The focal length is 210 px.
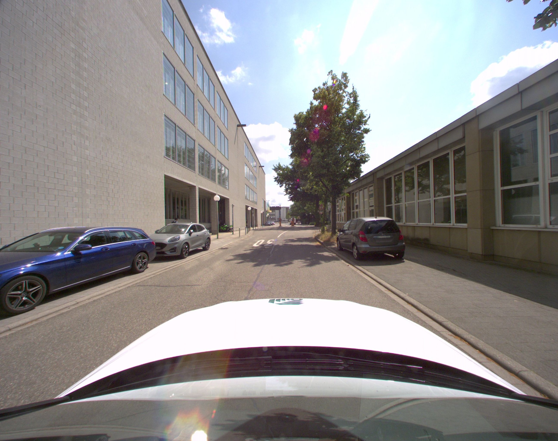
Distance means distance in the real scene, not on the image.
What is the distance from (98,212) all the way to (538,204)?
15311 mm

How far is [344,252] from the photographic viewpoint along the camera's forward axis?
975cm

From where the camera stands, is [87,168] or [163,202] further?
[163,202]

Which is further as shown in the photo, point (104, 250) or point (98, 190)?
point (98, 190)

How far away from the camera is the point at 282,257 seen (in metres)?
8.69

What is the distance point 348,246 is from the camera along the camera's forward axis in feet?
29.9

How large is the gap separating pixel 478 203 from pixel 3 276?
11604 millimetres

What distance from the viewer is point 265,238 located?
61.6ft

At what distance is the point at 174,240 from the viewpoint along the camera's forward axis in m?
8.59

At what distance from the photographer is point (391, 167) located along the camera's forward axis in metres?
12.4

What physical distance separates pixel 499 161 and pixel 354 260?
18.5 ft

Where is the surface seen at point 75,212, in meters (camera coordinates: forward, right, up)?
(8.12, -8.09, 0.26)

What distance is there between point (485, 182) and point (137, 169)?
15519 millimetres

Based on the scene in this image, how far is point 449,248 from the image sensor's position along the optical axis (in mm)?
8566

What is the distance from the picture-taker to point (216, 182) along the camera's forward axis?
970 inches

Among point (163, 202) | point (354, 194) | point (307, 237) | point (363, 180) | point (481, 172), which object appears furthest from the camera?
point (354, 194)

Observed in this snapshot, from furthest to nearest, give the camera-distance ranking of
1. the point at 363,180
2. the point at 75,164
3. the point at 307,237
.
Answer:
the point at 307,237 → the point at 363,180 → the point at 75,164

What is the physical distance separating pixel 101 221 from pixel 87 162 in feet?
8.19

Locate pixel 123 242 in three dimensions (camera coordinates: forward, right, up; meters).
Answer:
(5.97, -4.55, -0.65)

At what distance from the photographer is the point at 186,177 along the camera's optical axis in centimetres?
1716

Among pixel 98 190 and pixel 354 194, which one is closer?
pixel 98 190

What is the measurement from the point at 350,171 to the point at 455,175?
16.9 ft

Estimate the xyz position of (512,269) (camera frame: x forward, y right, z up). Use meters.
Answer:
(5.52, 6.07, -1.32)
